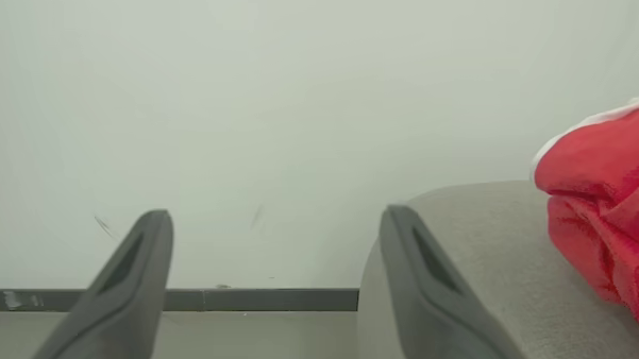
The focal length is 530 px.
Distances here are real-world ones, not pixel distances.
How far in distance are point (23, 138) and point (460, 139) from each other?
2.284 ft

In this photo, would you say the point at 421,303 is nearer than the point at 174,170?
Yes

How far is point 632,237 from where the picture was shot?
0.987 feet

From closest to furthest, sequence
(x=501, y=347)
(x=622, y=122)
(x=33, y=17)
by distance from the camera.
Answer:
(x=501, y=347) → (x=622, y=122) → (x=33, y=17)

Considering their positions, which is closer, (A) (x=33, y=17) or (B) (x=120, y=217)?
(A) (x=33, y=17)

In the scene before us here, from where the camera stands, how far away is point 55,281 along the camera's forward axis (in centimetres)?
92.5

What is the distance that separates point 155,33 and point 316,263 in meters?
0.461

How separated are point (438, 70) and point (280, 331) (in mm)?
489

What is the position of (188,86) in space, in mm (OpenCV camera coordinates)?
(-200, -141, 790)

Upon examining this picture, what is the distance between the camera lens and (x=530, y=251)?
44.5cm

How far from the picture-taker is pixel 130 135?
0.818m

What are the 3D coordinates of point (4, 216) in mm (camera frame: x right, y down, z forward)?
(-559, 64, 867)

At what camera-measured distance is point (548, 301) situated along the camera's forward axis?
386 millimetres

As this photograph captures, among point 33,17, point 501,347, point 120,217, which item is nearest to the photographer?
point 501,347

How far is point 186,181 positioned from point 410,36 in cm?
40.7

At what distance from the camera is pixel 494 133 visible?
2.741 feet

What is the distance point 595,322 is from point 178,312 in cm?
74.1

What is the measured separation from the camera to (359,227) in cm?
89.5

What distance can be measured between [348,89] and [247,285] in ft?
1.280

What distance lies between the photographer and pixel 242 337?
881 millimetres

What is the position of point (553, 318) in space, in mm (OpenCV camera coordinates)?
(153, 93, 368)

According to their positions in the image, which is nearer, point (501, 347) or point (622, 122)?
point (501, 347)

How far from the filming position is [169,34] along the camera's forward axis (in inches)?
29.92
